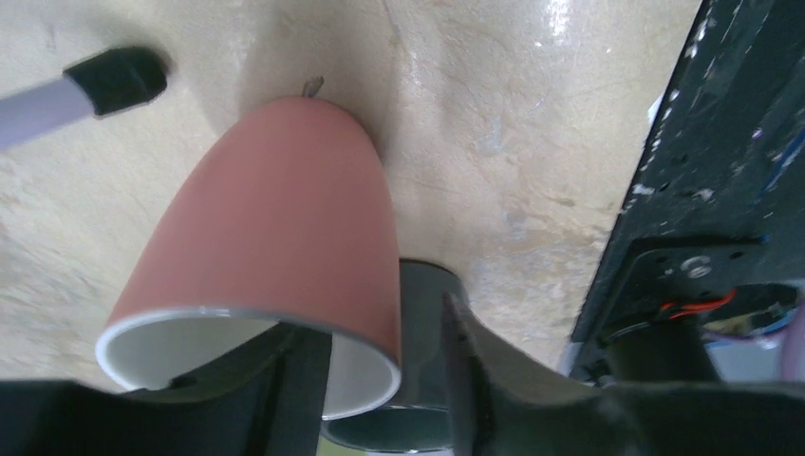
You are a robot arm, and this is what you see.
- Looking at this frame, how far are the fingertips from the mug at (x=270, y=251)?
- 60 mm
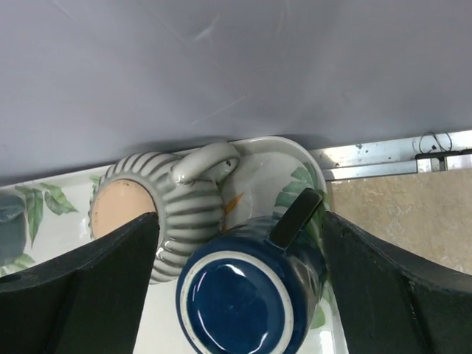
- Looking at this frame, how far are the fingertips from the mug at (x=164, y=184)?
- 85 mm
